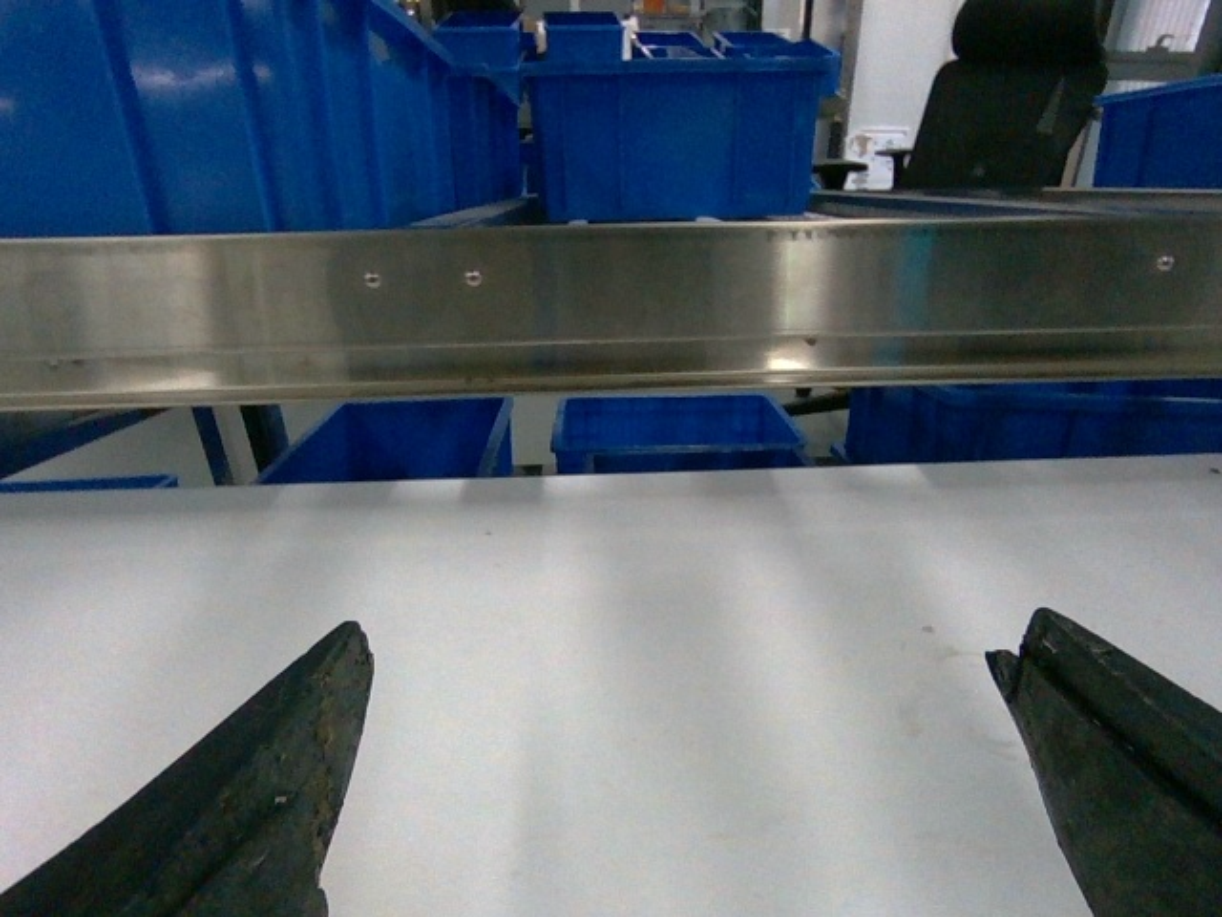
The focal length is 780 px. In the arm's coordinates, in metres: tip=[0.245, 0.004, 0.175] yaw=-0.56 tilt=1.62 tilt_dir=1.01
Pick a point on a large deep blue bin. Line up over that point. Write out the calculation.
Large deep blue bin: at (230, 115)
Spot straight below the gripper: below the picture
Gap right in the picture ≈ -0.219 m
Gap up in the picture ≈ 0.376 m
Picture right, in the arm's axes = (cos(yaw), sin(yaw)) = (cos(-0.56), sin(-0.56)) = (0.847, -0.531)
Picture up, in the arm's axes = (-sin(yaw), cos(yaw)) = (0.531, 0.847)
Move = gap right × picture right + gap up × picture up = -0.219 × (0.847, -0.531) + 0.376 × (0.531, 0.847) = (0.014, 0.435) m
Target = tip + move = (0.245, 0.004) + (0.014, 0.435) = (0.259, 0.439) m
Distance to move = √(0.014² + 0.435²) = 0.435 m
Already lined up (within 0.02 m)? 0.435 ≥ 0.02, so no
